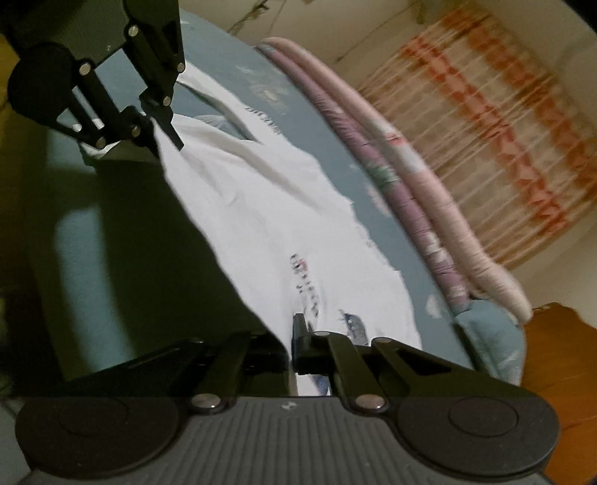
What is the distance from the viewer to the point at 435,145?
2117mm

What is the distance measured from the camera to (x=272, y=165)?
0.392 meters

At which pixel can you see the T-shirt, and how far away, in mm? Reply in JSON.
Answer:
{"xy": [283, 209], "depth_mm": 369}

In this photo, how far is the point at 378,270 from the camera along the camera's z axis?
49.5 centimetres

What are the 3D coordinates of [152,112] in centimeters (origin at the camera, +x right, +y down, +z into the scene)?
(-9.8, -10.3, 16.1)

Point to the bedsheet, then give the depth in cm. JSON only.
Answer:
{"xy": [74, 239], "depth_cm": 15.2}

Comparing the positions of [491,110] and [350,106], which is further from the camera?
[491,110]

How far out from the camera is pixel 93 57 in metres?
0.093

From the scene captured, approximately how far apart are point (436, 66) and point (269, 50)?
182.5cm

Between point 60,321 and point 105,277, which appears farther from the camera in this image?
point 105,277

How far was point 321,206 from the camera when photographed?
46.7cm

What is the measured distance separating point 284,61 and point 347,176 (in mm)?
886

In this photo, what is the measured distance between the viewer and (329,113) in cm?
105.1

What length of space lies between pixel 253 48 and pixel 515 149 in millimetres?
2256

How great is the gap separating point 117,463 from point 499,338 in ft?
3.286

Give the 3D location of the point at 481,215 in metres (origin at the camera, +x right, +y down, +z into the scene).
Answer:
(1.691, -0.363, 2.000)

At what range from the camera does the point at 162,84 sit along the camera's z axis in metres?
0.145

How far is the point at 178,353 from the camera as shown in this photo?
78 millimetres

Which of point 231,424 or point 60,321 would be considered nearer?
point 231,424
